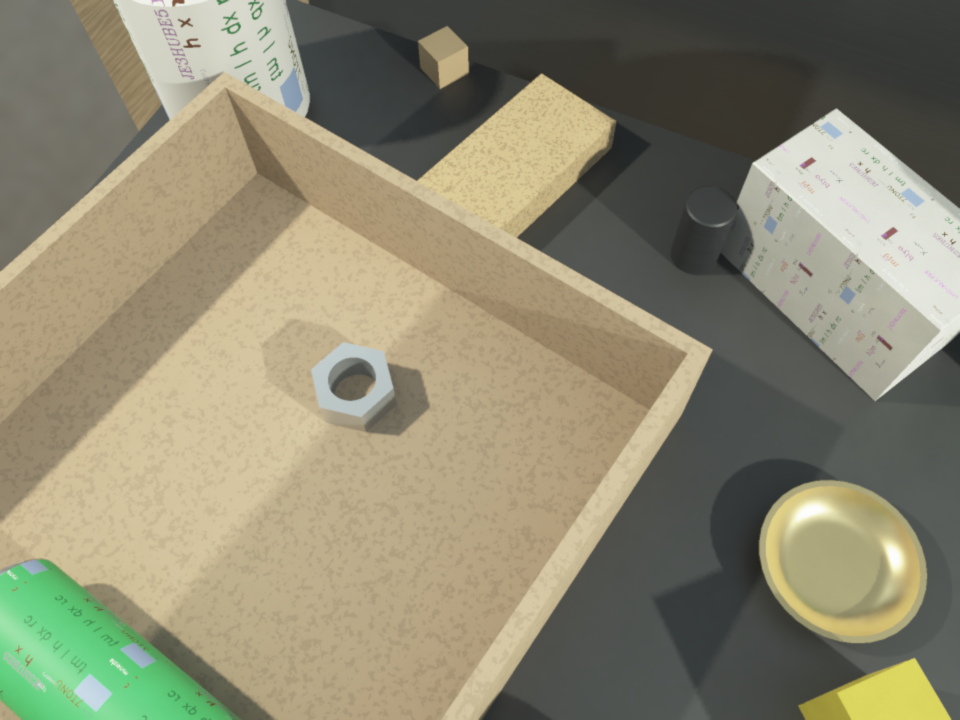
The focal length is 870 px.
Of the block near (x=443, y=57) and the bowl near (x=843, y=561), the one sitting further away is the block.
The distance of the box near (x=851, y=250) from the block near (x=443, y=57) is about 27.8 cm.
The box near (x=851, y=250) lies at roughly 41.5 cm from the camera.
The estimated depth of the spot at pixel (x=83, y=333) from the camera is 48.0 cm.
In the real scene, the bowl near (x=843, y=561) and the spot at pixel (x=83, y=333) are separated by 41.3 cm, point to point.
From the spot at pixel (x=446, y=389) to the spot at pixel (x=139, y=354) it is 17.1 cm.
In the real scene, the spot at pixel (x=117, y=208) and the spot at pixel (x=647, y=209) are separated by 29.7 cm, point to point.
